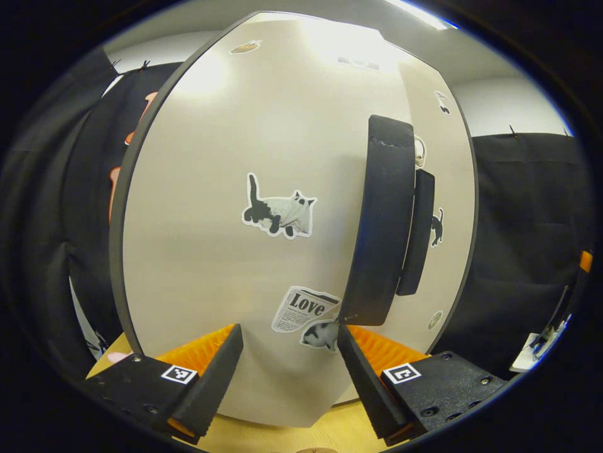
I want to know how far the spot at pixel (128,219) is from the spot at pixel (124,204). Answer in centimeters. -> Around 1.4 cm
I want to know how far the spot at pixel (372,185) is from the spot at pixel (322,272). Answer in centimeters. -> Around 8.7 cm
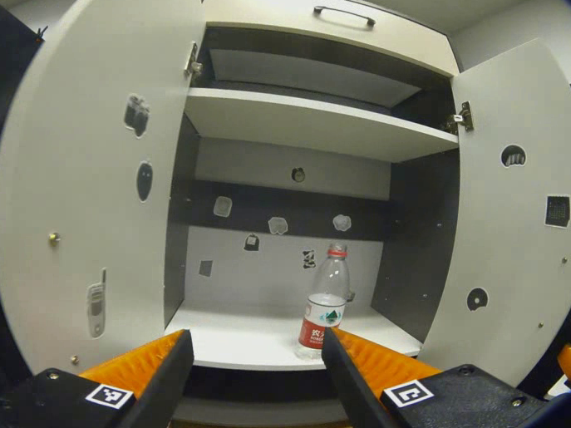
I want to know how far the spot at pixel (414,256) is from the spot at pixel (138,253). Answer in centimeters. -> Around 51.9 cm
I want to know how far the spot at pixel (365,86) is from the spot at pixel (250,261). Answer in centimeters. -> Around 53.7 cm
